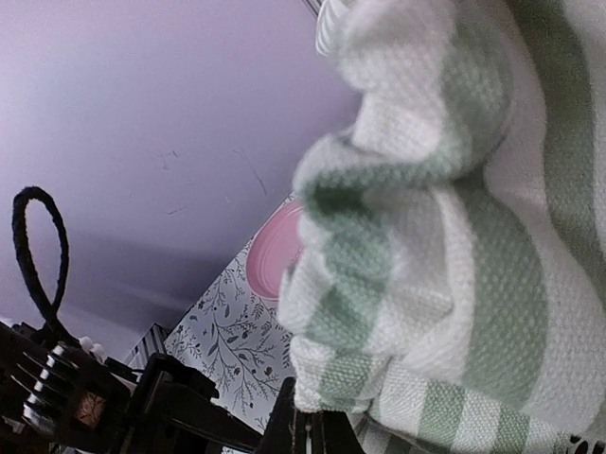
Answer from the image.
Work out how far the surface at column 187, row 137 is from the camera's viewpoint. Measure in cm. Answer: 55.9 cm.
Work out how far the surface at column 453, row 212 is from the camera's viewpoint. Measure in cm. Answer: 6.7 cm.
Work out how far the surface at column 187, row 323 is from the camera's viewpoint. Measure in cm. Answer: 54.2 cm.
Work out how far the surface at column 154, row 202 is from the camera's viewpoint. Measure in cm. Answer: 55.9 cm.
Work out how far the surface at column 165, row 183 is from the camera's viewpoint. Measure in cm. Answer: 56.0 cm.
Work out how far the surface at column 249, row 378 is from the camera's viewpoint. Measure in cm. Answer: 38.3 cm.
